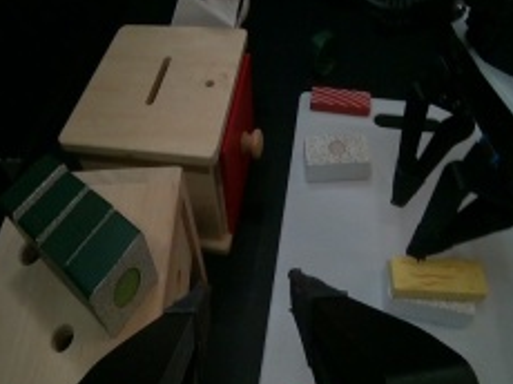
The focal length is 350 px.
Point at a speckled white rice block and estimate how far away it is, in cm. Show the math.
Location: (342, 155)
Endpoints: (307, 158), (369, 155)
Apparent size = √((369 - 307)² + (158 - 155)²) = 62 px
Physical size ≈ 6.7 cm
Distance = focal length × physical size / apparent size = 350 × 6.7 / 62 = 37.8 cm
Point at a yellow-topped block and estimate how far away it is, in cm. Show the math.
Location: (433, 280)
Endpoints: (390, 277), (484, 281)
Apparent size = √((484 - 390)² + (281 - 277)²) = 94 px
Physical size ≈ 7.6 cm
Distance = focal length × physical size / apparent size = 350 × 7.6 / 94 = 28.3 cm
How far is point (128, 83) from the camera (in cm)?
32.9
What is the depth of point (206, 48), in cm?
34.4
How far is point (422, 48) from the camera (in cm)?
46.8
